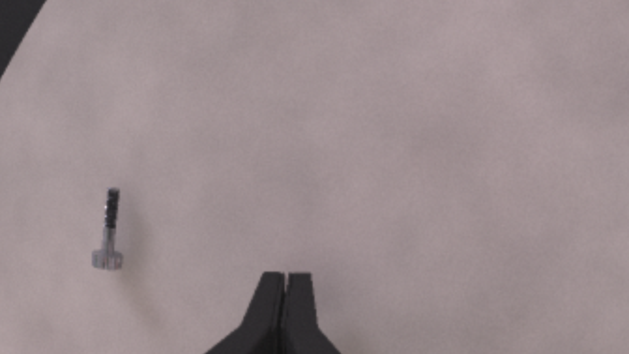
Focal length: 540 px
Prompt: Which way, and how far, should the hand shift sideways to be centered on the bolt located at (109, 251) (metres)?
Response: left 0.055

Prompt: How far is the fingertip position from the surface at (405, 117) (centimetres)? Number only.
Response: 5.5

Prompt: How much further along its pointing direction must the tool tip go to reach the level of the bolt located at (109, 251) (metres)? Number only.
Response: 0.018

